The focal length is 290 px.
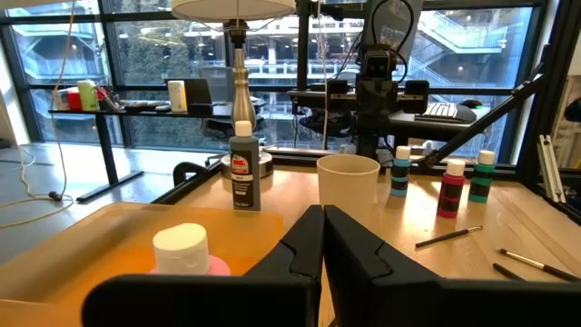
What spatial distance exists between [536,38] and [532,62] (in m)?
0.22

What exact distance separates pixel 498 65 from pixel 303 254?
3.90 meters

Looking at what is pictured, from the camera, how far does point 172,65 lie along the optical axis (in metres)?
3.28

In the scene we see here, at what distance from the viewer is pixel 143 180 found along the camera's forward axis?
119.86 inches

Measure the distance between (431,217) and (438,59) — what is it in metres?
3.24

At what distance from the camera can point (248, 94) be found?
0.68 meters

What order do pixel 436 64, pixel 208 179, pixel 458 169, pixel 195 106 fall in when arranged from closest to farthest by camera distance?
pixel 458 169 < pixel 208 179 < pixel 195 106 < pixel 436 64

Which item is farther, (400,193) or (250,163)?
(400,193)

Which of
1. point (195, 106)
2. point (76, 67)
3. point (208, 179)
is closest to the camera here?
point (208, 179)

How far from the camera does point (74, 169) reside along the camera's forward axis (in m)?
3.28

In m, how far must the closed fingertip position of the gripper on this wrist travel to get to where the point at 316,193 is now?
0.50

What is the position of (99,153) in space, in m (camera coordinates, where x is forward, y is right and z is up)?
(3.789, -2.521, 0.162)

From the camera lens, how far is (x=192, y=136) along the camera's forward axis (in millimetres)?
3838

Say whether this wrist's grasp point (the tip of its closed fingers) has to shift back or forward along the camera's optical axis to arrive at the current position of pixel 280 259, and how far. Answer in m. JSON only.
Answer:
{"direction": "back", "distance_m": 0.045}

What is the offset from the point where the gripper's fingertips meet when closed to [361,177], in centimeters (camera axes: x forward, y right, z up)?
(25.6, 7.5, 0.5)

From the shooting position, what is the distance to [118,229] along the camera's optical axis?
0.41 metres

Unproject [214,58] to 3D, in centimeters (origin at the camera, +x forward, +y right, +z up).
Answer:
(317.6, -85.2, 116.9)

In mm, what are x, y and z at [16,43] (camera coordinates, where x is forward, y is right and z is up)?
(3514, -3331, 1484)

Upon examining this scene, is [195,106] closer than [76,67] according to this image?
Yes

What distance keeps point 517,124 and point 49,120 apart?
5703 mm

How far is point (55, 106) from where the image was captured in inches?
90.52

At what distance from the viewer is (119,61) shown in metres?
3.36

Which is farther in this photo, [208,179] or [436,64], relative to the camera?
[436,64]

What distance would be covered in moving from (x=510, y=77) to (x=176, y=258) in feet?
12.93

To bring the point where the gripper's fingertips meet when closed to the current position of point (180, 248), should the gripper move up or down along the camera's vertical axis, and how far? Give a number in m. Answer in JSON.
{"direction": "down", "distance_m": 0.022}

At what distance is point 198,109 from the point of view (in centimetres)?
211.7

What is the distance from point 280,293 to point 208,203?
556 mm
